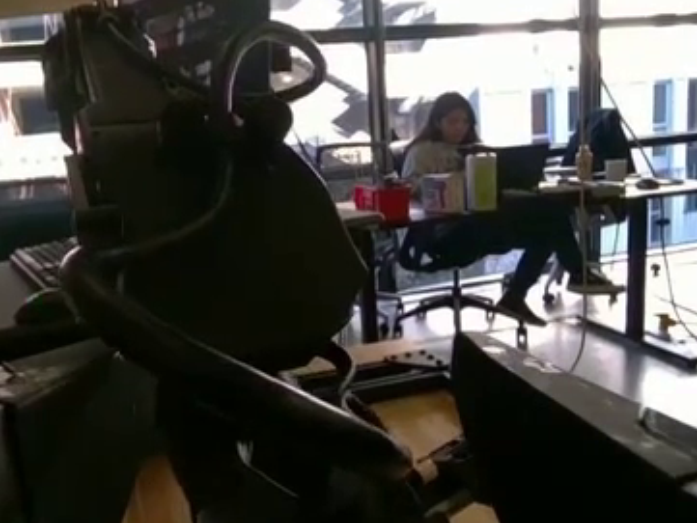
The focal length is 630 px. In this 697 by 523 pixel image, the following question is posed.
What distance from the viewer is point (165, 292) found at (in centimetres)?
14.6

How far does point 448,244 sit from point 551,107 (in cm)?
138.7

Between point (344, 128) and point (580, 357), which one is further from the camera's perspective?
point (344, 128)

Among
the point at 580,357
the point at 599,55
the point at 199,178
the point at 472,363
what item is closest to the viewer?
the point at 472,363

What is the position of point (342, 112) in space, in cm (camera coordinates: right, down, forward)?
(-4.3, -85.3, 359.0)

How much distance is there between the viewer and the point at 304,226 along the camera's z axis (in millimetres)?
167

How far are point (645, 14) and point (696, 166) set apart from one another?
1116 millimetres

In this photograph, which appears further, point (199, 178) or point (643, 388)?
point (643, 388)

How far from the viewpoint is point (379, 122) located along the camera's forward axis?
3.650 m

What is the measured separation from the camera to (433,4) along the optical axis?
363.1 cm

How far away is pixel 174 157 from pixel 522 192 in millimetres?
2646

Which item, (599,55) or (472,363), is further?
(599,55)

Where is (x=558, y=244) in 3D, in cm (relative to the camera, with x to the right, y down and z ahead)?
(100.0, -8.7, 320.2)

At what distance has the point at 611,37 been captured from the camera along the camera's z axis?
4158mm

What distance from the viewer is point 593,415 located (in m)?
0.077

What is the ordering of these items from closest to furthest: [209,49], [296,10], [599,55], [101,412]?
[101,412]
[209,49]
[296,10]
[599,55]

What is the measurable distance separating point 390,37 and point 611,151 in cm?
132.4

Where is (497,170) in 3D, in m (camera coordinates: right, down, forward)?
(0.579, -0.364, 2.596)

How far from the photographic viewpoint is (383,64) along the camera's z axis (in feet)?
11.799

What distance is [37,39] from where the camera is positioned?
293.9 centimetres

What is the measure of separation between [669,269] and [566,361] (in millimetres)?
1697

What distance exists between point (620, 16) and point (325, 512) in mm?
4607

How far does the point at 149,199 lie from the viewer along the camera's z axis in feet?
0.507
